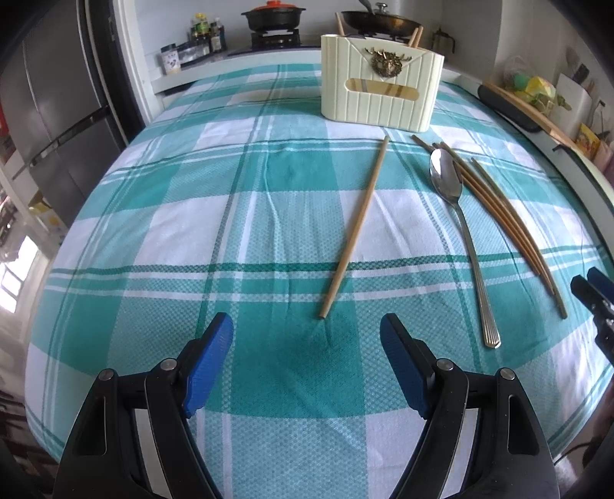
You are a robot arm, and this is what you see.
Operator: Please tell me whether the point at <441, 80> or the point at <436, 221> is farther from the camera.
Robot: point at <441, 80>
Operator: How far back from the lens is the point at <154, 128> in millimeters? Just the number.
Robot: 341
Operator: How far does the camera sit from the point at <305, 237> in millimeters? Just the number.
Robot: 174
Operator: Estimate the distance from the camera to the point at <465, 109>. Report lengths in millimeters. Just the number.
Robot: 382
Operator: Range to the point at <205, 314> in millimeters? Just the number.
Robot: 140
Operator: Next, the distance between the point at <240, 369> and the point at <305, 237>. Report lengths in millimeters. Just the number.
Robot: 102
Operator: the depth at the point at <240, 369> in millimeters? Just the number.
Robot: 120
